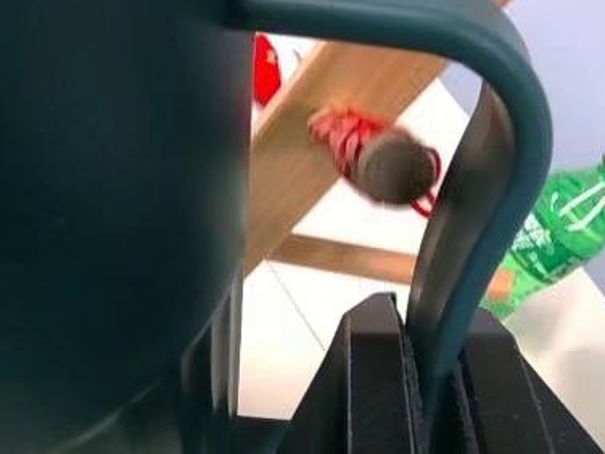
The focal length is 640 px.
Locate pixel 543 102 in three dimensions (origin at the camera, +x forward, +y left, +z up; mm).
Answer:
(60, -23, 12)

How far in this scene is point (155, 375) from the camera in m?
0.07

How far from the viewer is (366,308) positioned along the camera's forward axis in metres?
0.08

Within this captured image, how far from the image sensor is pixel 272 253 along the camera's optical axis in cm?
16.6

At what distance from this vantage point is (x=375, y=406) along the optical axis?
65 millimetres

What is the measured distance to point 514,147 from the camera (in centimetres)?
6.1

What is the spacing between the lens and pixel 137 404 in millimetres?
75

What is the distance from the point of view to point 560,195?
0.35 m

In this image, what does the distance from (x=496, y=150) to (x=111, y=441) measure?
0.06 meters

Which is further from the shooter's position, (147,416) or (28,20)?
(147,416)

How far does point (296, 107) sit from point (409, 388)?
3.32 inches

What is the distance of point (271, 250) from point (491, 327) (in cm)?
8.8

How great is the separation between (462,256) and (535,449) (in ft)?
0.07

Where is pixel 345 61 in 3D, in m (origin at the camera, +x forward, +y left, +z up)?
(0.132, -0.009, 0.034)

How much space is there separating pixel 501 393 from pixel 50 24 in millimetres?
57

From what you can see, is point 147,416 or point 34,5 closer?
point 34,5

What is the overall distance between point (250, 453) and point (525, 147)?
0.254ft

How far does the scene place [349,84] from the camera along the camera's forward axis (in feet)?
0.44

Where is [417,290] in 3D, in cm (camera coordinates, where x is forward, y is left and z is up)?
(8.3, -1.5, -0.8)

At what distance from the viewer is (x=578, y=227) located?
341 millimetres
